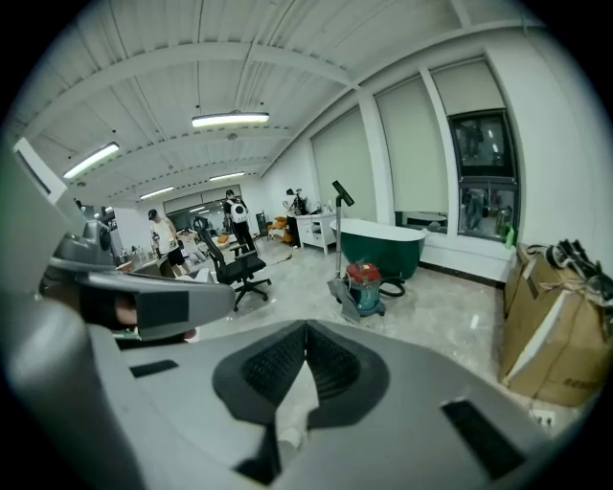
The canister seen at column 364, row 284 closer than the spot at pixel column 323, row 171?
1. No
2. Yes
2
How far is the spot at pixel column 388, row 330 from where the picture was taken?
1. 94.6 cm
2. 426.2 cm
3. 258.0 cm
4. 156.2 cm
1
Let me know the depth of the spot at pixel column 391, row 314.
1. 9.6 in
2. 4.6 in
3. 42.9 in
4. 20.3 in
3
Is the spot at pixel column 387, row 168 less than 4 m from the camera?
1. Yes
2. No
1
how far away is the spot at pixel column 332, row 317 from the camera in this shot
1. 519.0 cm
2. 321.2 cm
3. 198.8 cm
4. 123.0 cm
4
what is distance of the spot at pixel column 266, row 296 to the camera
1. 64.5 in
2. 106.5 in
1
